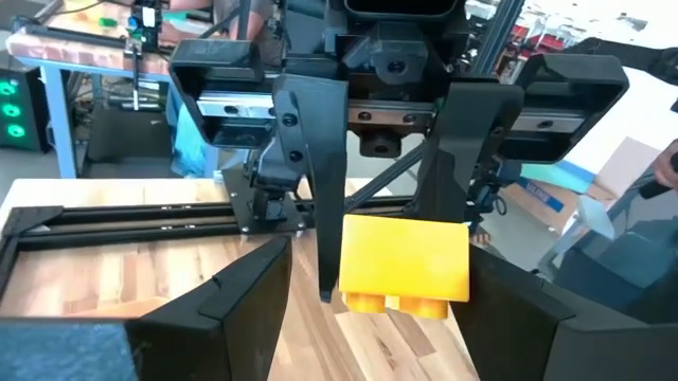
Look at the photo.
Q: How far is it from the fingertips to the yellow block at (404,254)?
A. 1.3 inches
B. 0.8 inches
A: B
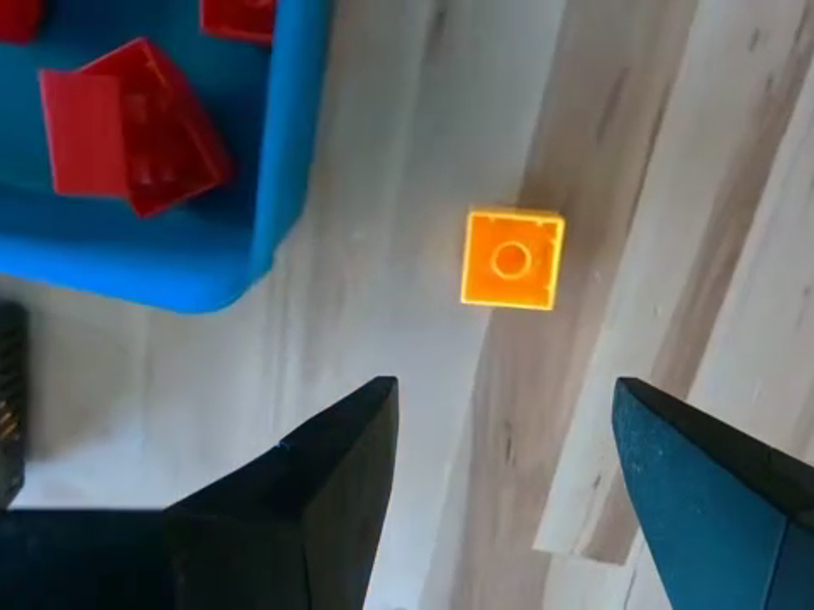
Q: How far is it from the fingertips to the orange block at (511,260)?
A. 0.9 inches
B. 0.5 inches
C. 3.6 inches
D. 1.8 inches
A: C
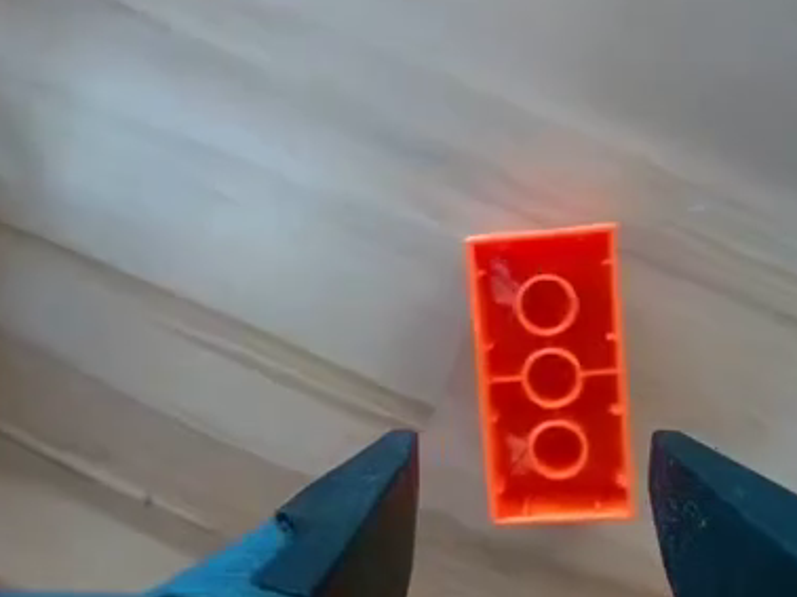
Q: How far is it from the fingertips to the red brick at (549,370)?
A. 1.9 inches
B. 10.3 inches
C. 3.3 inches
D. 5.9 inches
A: A
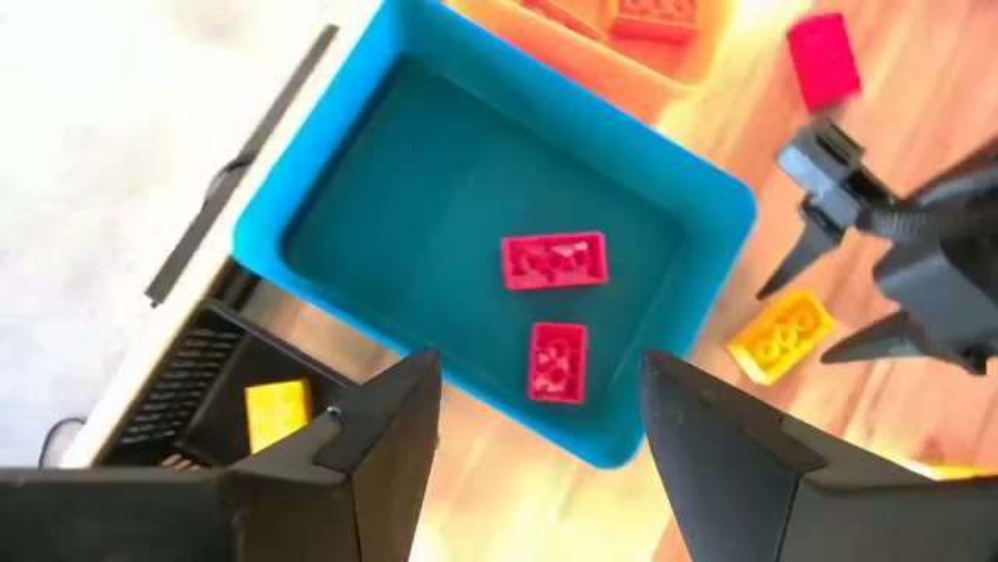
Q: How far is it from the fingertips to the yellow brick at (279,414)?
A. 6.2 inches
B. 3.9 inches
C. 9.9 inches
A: C
